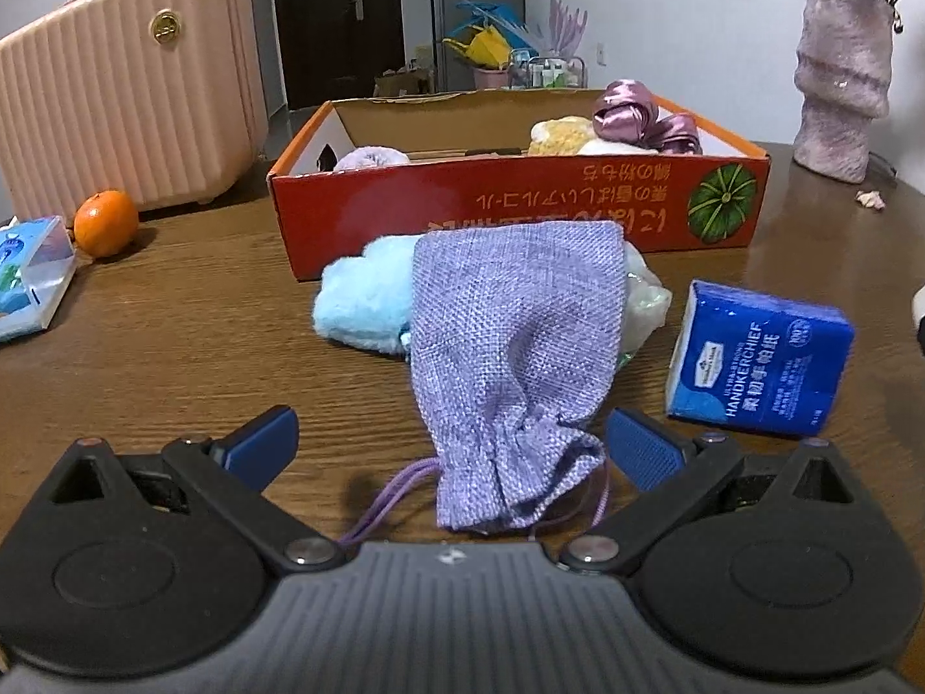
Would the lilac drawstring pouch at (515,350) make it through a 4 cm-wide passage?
no

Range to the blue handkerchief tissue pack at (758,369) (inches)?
around 6.5 in

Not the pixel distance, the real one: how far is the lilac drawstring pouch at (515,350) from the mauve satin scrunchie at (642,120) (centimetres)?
around 26.7 cm

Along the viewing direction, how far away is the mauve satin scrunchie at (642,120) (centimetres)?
around 34.3 cm

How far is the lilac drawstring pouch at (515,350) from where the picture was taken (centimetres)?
around 16.4 cm

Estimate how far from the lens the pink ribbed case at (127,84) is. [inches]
around 12.9 in

